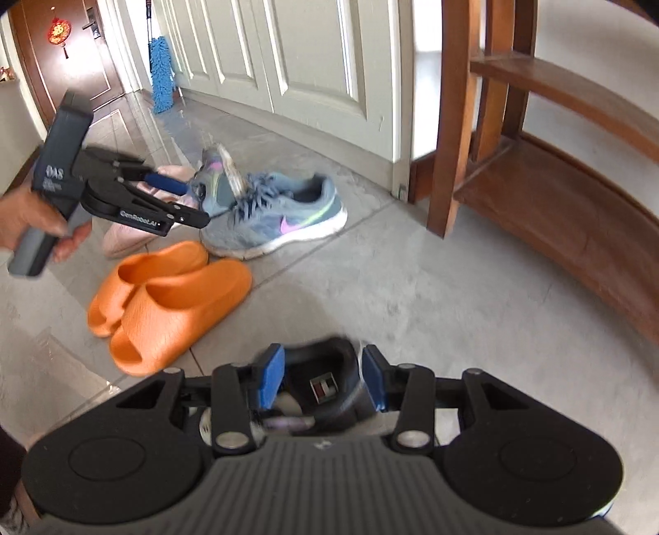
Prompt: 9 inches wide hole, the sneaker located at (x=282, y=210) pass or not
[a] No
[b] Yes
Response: [b] Yes

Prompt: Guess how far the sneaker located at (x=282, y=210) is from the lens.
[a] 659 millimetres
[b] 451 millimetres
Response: [b] 451 millimetres

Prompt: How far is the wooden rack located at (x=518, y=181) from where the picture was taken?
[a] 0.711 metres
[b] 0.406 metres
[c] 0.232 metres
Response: [b] 0.406 metres

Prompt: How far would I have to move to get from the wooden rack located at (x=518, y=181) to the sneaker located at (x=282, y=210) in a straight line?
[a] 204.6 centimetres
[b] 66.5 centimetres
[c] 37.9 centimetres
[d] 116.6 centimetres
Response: [c] 37.9 centimetres

